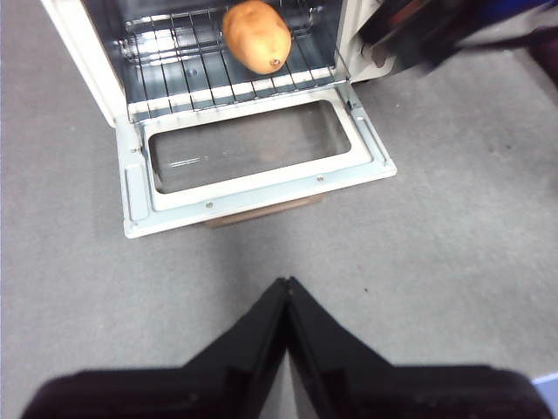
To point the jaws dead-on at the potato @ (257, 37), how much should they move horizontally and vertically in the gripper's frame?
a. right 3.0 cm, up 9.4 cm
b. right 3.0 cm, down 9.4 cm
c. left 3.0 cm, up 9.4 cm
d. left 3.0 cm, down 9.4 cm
c
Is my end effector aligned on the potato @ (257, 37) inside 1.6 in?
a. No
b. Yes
a
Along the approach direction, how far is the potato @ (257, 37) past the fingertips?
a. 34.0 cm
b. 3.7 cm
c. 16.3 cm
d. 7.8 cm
a
